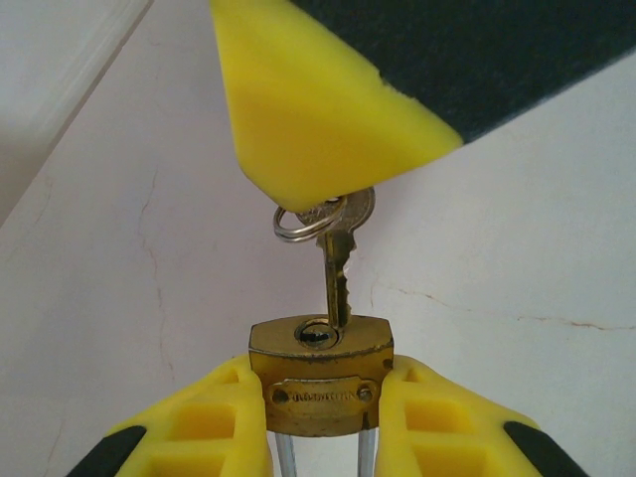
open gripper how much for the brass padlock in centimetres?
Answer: 2.6 cm
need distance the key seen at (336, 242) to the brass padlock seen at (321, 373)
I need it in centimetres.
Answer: 2.7 cm
